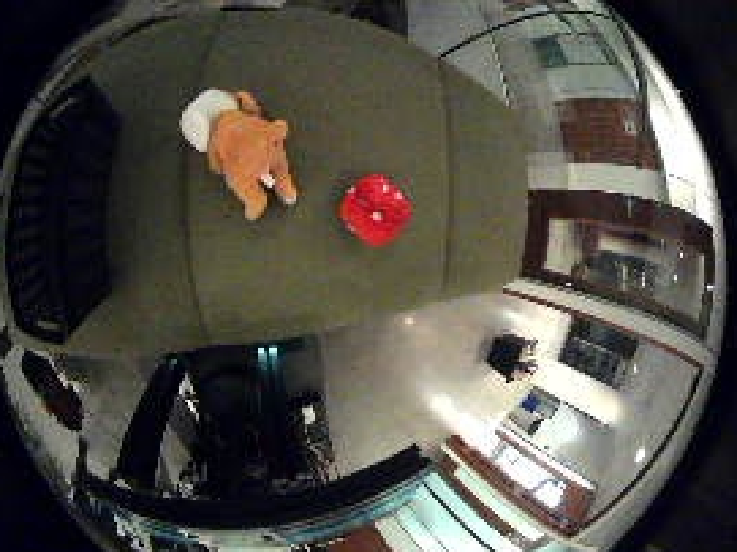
* **the red toy at pixel (376, 208) est. width (centimeters):** 10.8
* **depth of the red toy at pixel (376, 208) (centimeters):** 32.4
